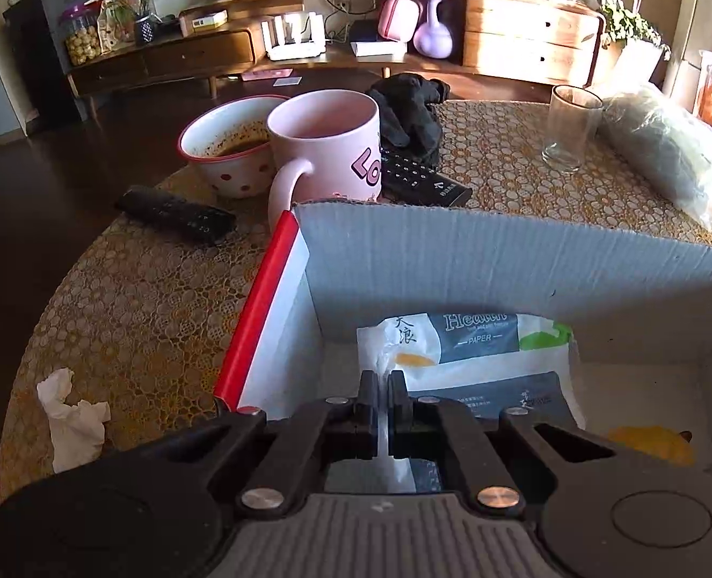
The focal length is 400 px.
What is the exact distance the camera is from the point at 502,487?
6.1 cm

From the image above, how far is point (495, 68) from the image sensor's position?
4.227ft

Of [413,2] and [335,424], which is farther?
[413,2]

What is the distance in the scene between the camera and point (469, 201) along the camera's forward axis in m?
0.333

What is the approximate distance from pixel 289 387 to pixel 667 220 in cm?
37.9

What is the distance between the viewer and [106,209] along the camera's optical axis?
123.8 cm

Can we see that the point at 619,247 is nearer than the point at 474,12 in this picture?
Yes

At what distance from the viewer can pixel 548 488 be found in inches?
2.40

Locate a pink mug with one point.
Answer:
(326, 141)

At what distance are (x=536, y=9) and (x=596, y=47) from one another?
0.273m

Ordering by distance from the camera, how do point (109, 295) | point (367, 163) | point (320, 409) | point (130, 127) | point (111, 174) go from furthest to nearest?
1. point (130, 127)
2. point (111, 174)
3. point (109, 295)
4. point (367, 163)
5. point (320, 409)

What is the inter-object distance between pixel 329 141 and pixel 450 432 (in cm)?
21.2

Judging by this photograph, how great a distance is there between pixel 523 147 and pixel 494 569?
0.425 meters

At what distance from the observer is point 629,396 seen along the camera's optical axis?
205 millimetres

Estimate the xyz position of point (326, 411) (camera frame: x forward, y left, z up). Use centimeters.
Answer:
(9.4, 0.7, -2.9)

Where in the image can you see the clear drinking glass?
[571, 128]

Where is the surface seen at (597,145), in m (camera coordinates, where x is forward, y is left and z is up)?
(0.388, -0.280, 0.169)

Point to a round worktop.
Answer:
(133, 297)

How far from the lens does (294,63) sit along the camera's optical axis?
1457 mm

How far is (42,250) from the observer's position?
1.151 meters
